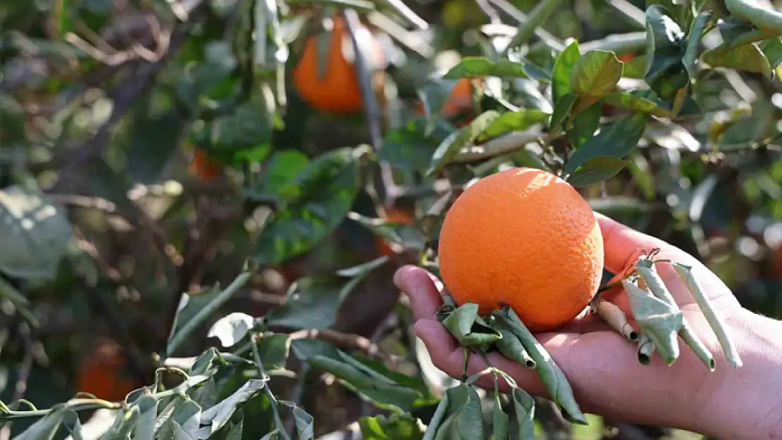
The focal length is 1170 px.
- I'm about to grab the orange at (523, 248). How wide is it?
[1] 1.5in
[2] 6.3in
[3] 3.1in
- 3
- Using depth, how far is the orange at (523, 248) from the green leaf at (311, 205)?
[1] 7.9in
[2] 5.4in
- 1
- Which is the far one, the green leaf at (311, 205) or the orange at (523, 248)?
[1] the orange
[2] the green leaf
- 2
